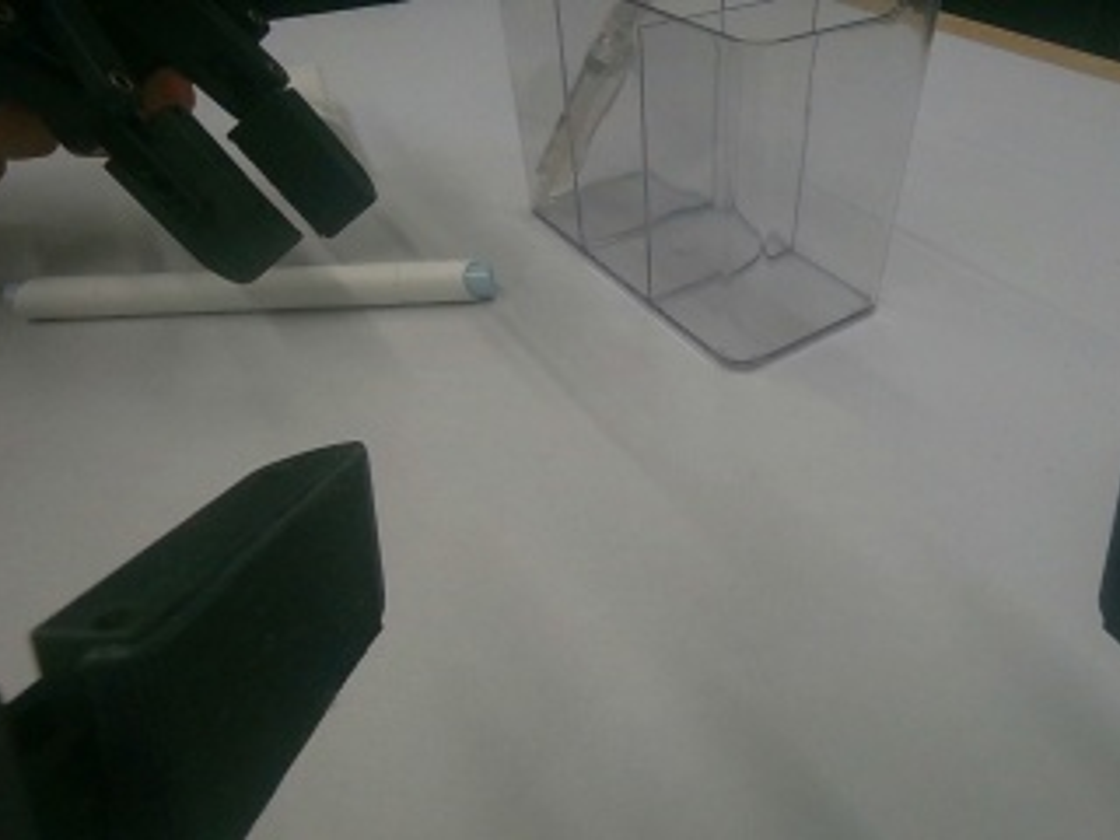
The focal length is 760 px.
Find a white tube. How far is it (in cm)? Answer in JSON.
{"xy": [376, 285], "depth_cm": 23.3}
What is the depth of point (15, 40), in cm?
16.5
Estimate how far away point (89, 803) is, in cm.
4.9
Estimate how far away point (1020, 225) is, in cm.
27.8
